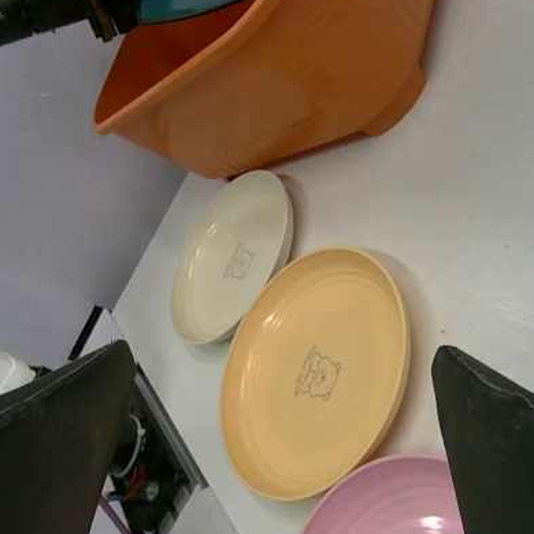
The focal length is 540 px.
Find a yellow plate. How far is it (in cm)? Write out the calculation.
Location: (318, 373)
Edge pixels: (284, 500), (347, 248)
Size in pixels = √((347 − 284)² + (500 − 248)²) = 260 px
Real size ≈ 19.5 cm
Distance from the camera = focal length × real size / size in pixels = 540 × 19.5 / 260 = 40.5 cm
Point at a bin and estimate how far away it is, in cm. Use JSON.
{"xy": [292, 56], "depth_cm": 40.5}
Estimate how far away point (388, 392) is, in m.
0.369
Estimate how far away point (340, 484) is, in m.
0.341
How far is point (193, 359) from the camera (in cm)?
58.3
